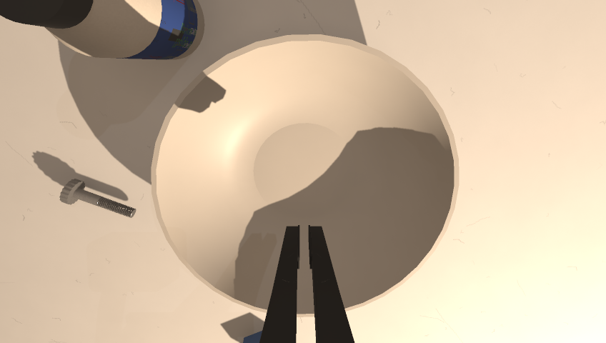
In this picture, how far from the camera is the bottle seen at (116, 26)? 0.114m
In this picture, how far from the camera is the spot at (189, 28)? 0.168m
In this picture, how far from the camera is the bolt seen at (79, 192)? 0.219m
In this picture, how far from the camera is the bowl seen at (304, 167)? 0.225m
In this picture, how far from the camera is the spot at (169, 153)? 0.177m
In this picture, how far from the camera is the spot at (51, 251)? 0.250m
